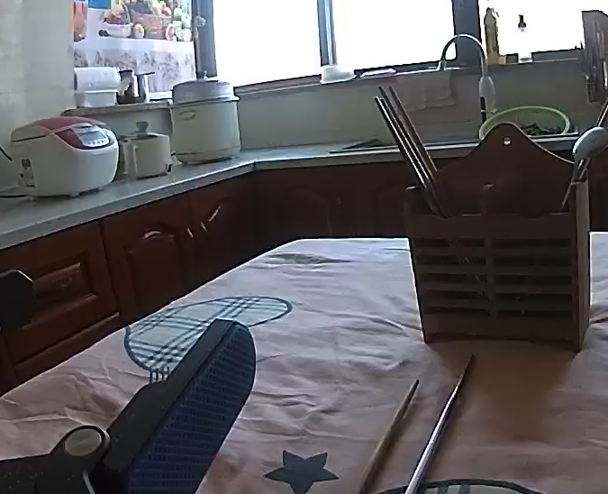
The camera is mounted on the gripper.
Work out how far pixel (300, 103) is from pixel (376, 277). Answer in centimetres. 172.5 cm.
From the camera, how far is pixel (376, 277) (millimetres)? 634 mm.
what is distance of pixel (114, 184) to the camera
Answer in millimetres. 1539 mm.
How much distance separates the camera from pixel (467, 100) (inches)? 74.1 in.
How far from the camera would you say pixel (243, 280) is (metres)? 0.705 m.
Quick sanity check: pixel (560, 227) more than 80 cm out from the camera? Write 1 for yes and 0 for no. 0
